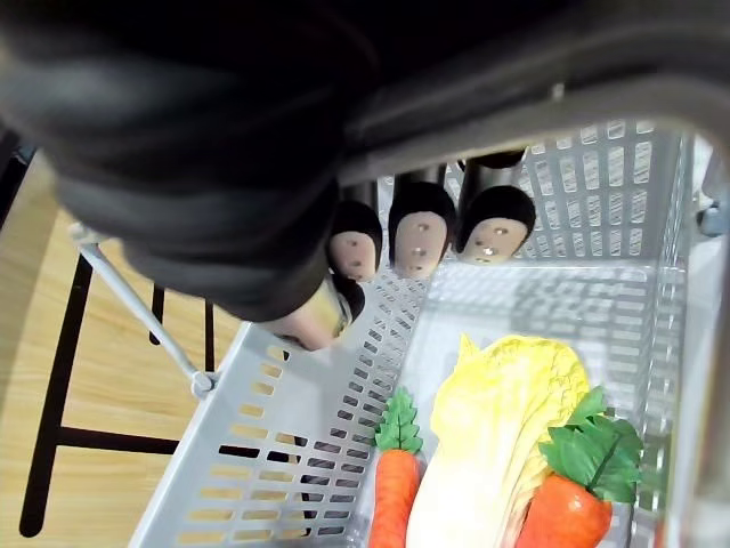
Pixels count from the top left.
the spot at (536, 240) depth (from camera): 11.4 in
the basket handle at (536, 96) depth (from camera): 2.0 in
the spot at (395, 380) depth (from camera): 13.0 in
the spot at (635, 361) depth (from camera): 9.3 in
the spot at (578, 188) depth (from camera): 9.2 in
